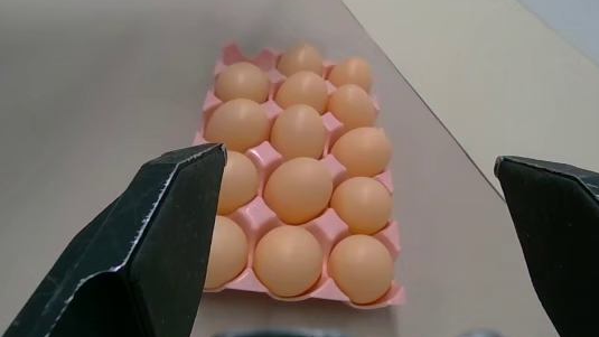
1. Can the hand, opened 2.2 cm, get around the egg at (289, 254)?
no
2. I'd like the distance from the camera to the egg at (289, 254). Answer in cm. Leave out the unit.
24.0
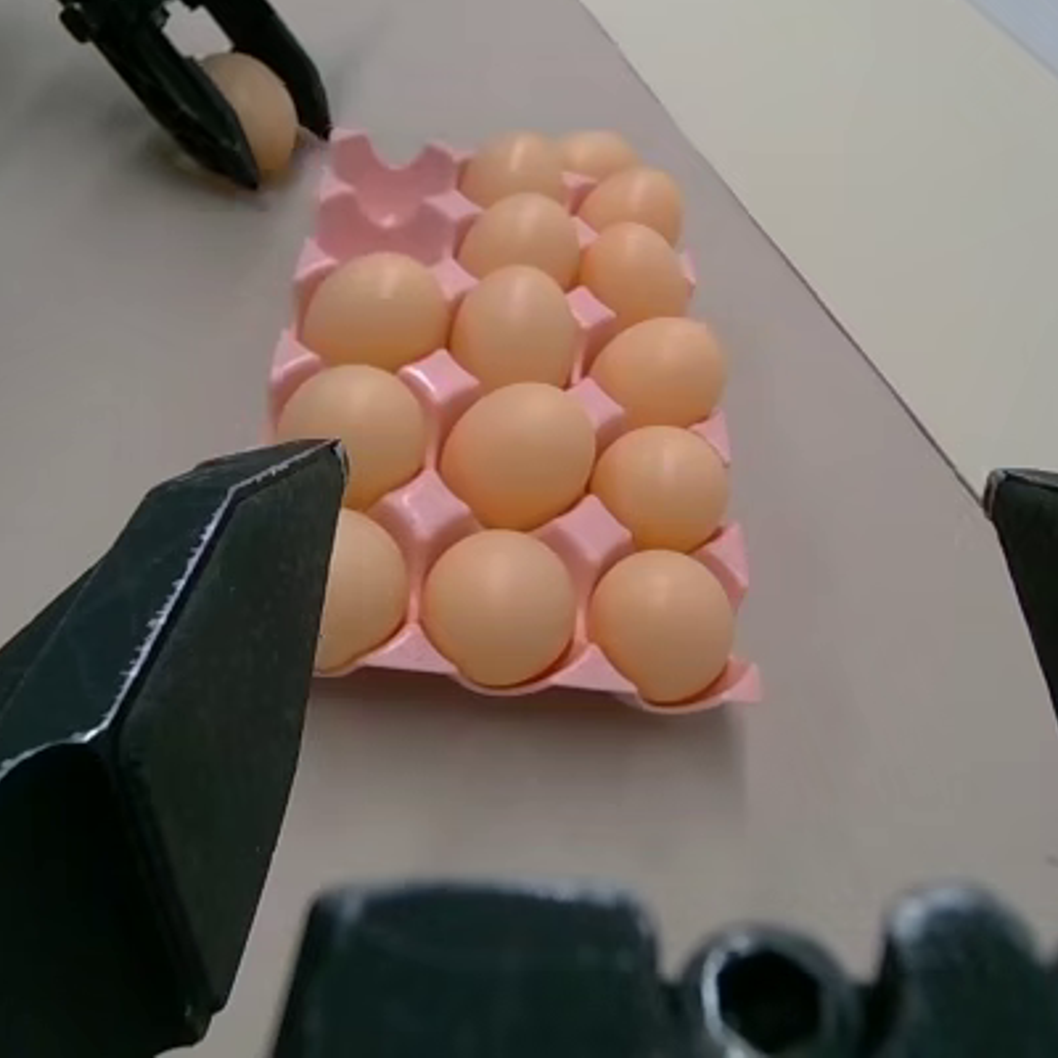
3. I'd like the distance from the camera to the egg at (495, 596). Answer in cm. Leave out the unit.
25.2
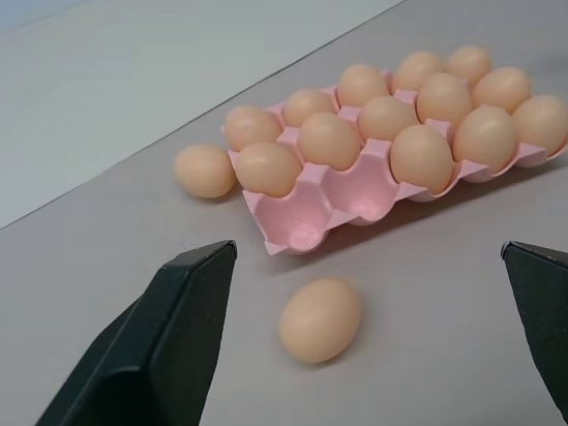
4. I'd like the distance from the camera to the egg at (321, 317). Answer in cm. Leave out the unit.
20.6
